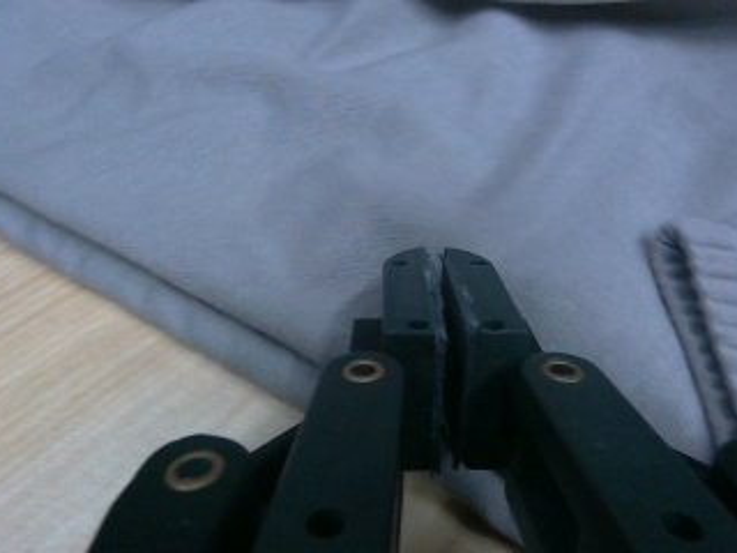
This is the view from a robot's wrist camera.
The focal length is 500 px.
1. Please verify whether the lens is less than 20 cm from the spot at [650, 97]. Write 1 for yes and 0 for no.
1
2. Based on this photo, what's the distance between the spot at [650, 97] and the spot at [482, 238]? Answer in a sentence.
The segment joining the spot at [650, 97] and the spot at [482, 238] has a length of 75 mm.
